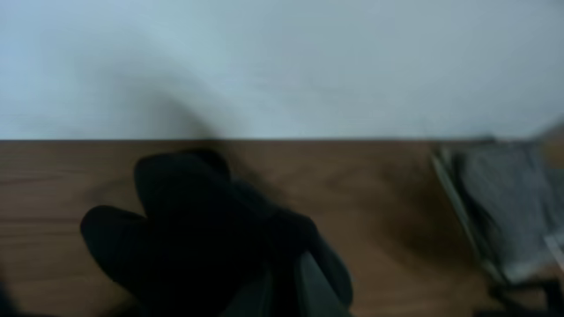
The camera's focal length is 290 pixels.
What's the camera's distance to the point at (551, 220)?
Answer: Approximately 23 inches.
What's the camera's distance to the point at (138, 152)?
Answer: Approximately 19 inches.
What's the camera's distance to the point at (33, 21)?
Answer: Approximately 11 inches.
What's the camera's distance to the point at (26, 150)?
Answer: Approximately 17 inches.
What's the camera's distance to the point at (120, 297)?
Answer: Approximately 14 inches.
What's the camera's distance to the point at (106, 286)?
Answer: Approximately 15 inches.
